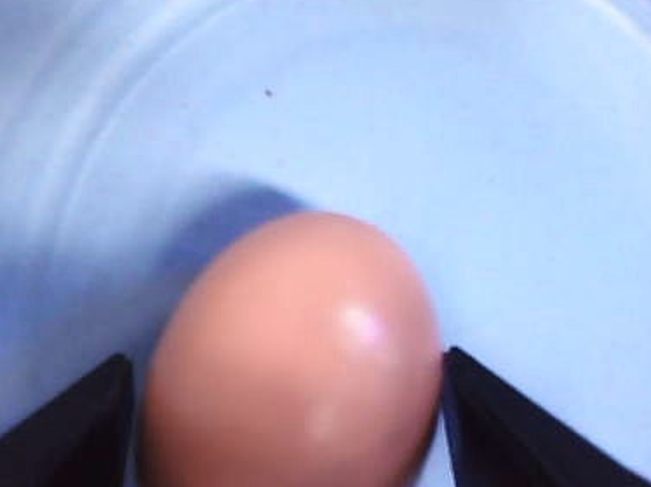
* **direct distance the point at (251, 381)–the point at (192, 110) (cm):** 6.3
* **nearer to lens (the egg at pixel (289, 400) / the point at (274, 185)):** egg at pixel (289, 400)
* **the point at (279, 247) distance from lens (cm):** 11.9
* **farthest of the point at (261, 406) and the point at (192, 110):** point at (192, 110)
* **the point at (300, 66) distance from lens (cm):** 15.5
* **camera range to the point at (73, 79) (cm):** 13.9
